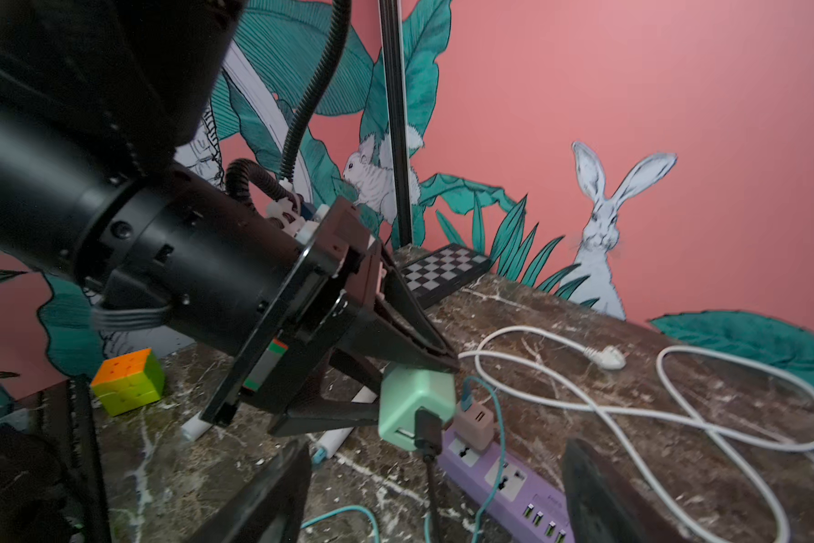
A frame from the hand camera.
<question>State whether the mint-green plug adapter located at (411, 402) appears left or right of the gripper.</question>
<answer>left</answer>
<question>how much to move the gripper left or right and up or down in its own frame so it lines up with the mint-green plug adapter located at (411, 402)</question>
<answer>0.5 inches left / 1.1 inches down</answer>
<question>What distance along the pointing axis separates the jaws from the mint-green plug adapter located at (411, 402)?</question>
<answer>1.7 inches</answer>
